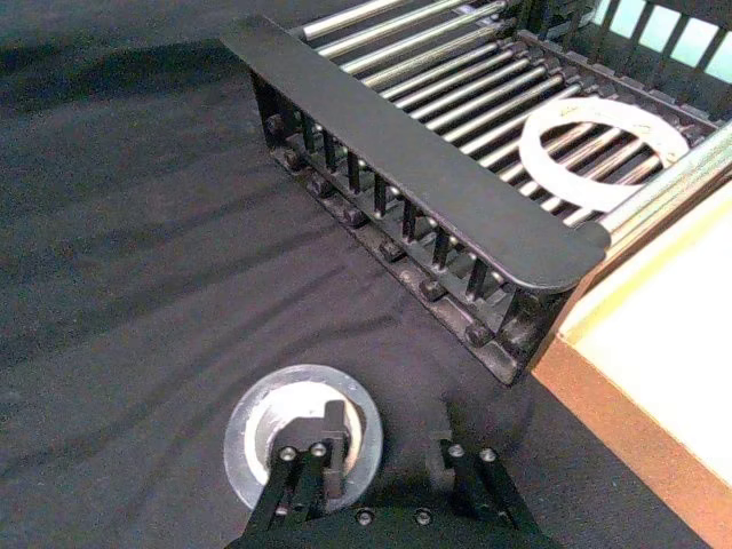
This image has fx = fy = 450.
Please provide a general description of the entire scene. A black gripper is positioned over a dark, wrinkled cloth, with a roll of clear tape at its left finger. Beyond it stands a rack with black ends and shiny metal rods, on which a white ring-shaped object rests. An object with a pale top surface and a brown side is partly visible at the right.
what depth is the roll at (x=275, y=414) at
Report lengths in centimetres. 19.1
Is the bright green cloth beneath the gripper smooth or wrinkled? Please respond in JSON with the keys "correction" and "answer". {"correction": "The cloth beneath the gripper is black or dark grey, not bright green.", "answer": "wrinkled"}
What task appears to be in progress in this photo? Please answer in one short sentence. The gripper appears to be handling a roll of clear tape near a rack.
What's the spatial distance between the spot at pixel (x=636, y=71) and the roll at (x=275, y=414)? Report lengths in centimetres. 33.5
